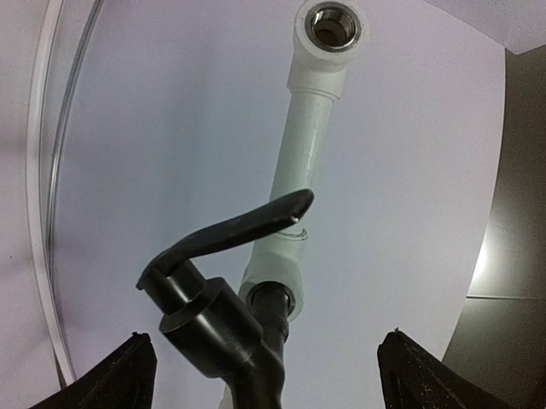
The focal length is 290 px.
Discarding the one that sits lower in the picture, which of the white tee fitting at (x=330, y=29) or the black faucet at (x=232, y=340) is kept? The white tee fitting
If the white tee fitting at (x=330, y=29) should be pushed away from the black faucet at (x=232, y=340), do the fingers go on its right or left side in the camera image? Left
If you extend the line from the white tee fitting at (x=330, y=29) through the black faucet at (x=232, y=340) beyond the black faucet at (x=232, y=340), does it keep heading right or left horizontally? Left
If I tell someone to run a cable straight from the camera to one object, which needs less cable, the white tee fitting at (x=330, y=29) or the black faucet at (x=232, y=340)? The black faucet
